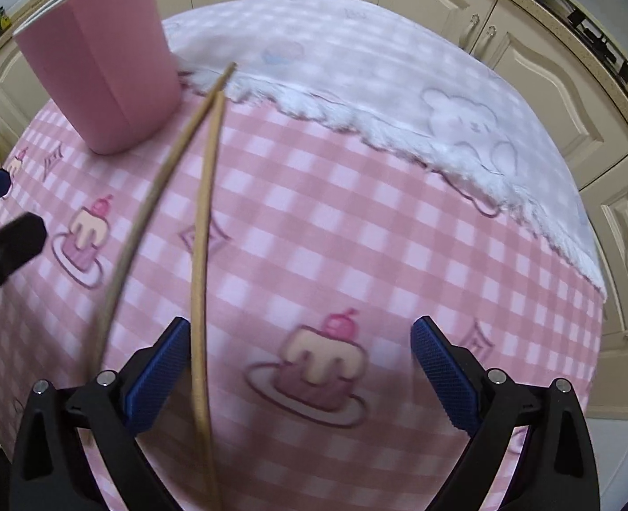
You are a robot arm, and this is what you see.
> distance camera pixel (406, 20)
roughly 0.192 meters
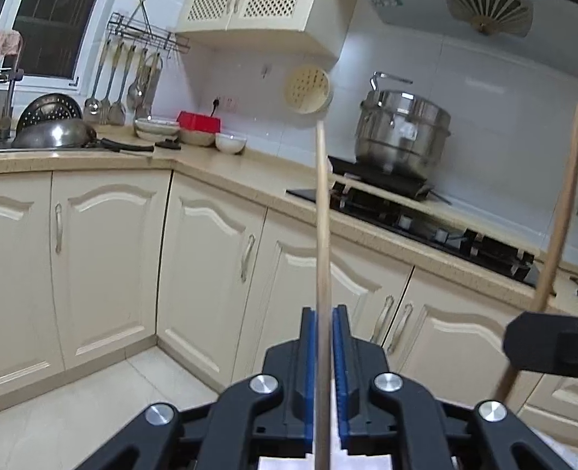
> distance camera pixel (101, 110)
roughly 1.240 meters
